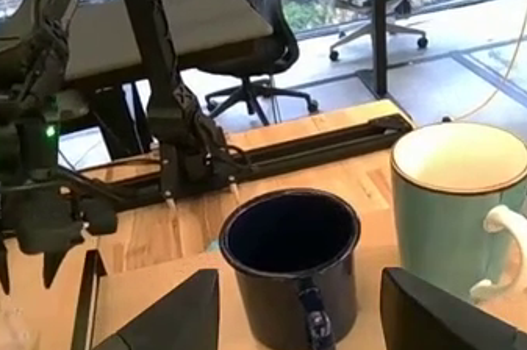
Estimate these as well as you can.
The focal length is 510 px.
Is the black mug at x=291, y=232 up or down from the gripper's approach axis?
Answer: Down.
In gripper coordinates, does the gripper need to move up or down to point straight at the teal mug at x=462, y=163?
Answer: Down.
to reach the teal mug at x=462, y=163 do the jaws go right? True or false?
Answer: True.
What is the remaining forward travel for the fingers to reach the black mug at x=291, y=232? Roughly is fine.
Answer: ~28 centimetres.
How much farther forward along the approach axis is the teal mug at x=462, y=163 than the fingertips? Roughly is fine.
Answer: ~24 centimetres.
